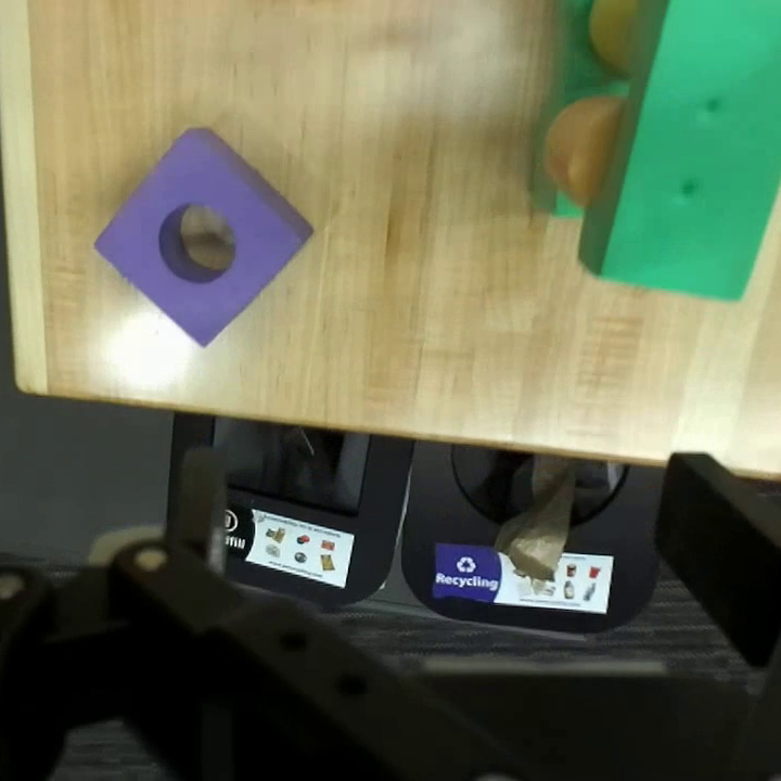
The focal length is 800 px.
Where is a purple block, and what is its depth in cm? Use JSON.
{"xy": [203, 175], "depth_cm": 37.0}
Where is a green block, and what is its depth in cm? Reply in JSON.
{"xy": [728, 52], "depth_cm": 18.6}
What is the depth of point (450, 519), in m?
0.959
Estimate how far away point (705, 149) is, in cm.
19.4
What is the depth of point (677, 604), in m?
1.518
